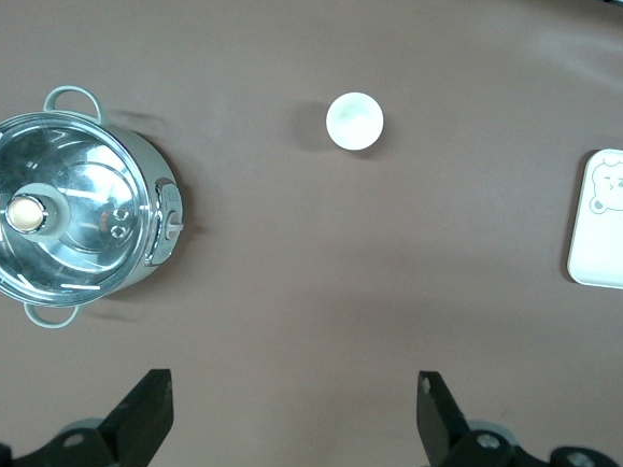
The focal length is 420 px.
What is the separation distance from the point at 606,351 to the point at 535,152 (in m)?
0.362

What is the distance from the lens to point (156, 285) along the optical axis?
667 millimetres

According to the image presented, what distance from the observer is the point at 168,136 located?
645 millimetres

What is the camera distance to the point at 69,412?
2.243ft

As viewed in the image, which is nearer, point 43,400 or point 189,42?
point 189,42

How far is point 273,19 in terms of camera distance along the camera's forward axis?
63.1 cm

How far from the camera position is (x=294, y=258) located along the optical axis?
2.188 ft

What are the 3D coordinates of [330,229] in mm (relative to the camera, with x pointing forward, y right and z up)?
(663, 31, 6)

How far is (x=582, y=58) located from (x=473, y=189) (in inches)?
10.49

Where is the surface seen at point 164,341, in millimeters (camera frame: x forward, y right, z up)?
(676, -238, -175)

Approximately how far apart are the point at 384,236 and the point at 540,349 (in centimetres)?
33.1

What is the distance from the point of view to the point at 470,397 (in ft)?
2.278

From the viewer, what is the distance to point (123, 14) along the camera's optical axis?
626 millimetres

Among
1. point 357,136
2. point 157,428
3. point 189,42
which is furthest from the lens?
point 189,42

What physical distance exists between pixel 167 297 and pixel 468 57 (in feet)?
1.989

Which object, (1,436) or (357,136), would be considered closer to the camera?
(357,136)

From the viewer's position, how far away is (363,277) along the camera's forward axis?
67.1 centimetres

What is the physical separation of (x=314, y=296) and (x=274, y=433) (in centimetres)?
24.3

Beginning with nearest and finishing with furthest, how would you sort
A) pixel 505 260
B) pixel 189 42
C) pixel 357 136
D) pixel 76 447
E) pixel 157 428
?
pixel 76 447 < pixel 157 428 < pixel 357 136 < pixel 189 42 < pixel 505 260

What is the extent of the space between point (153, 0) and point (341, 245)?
1.531 feet

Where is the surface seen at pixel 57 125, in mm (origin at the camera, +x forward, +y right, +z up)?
(514, -311, 132)

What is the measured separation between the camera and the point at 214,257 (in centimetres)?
66.4

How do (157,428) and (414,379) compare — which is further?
(414,379)
